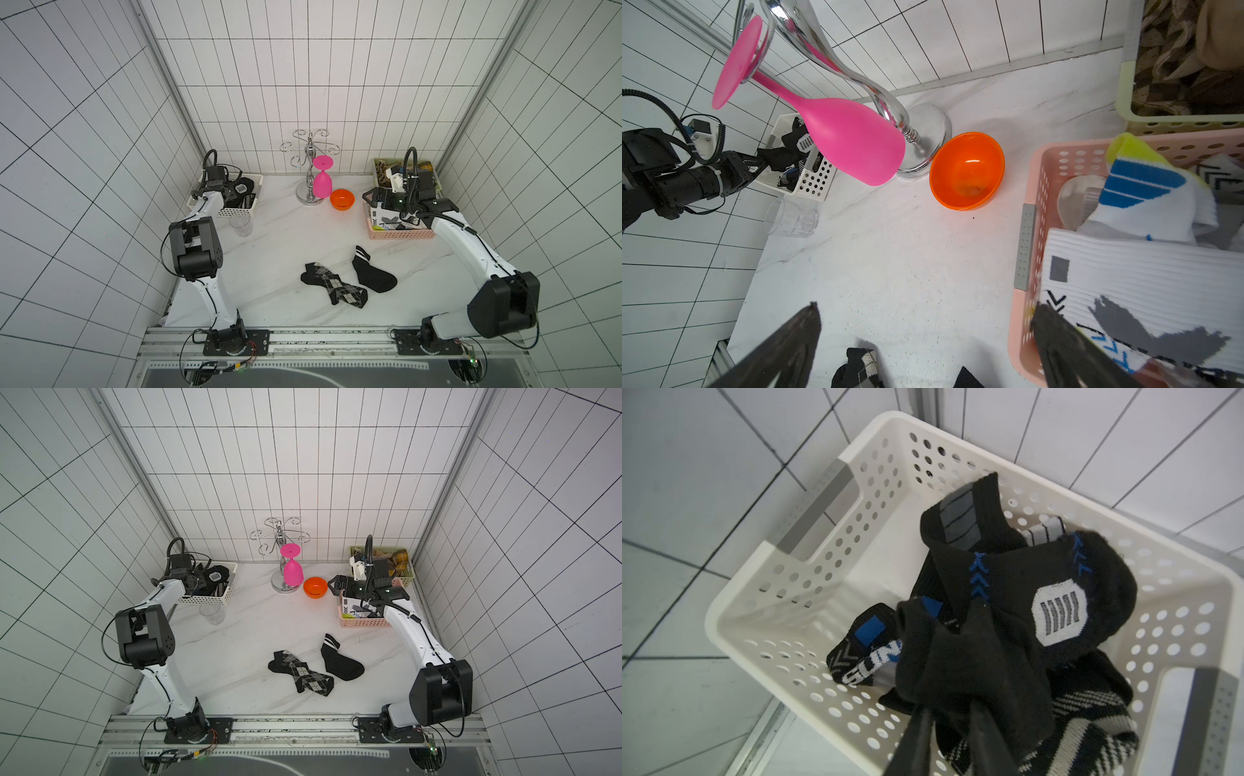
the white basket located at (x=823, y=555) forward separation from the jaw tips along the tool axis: 11.8 cm.
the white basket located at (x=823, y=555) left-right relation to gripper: Left.
